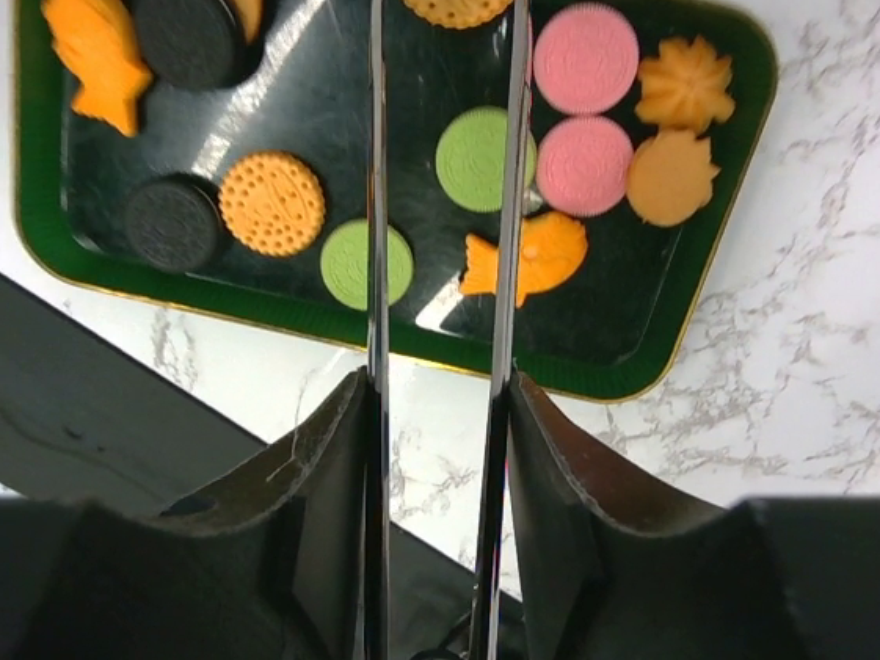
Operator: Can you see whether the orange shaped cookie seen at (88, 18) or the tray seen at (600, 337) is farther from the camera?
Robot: tray
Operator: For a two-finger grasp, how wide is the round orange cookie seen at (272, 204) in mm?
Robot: 48
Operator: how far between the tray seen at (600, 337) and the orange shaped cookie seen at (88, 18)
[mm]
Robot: 270
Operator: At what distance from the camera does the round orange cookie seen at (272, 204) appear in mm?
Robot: 281
